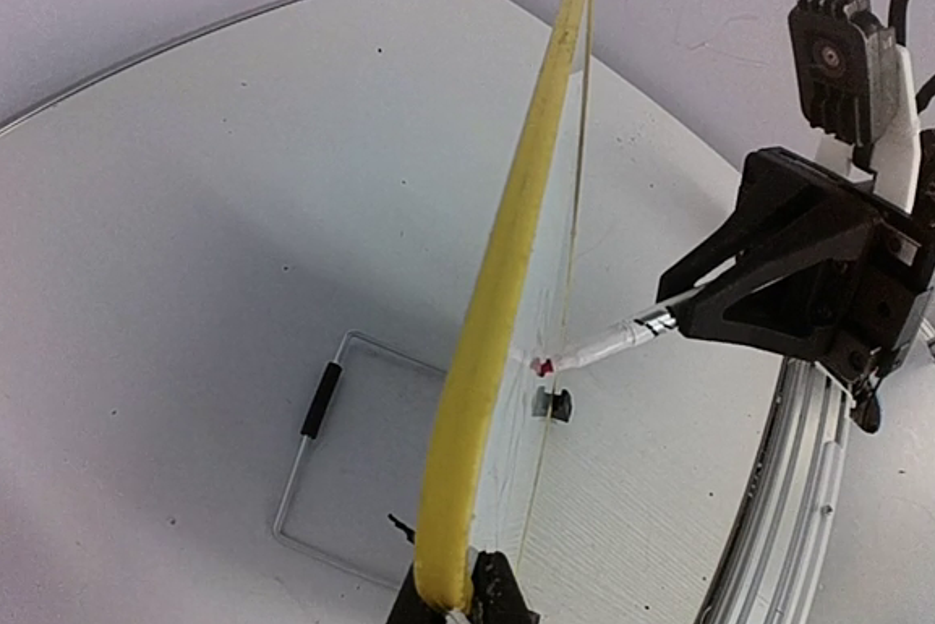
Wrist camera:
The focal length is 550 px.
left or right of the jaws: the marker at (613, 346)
Right

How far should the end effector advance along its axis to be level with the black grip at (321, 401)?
Roughly 22.2 centimetres

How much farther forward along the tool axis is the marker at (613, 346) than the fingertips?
Roughly 8.9 centimetres

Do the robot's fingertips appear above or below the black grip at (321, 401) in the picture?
Below

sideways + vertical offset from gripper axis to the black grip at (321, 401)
Left: 9.5 centimetres; down: 12.8 centimetres

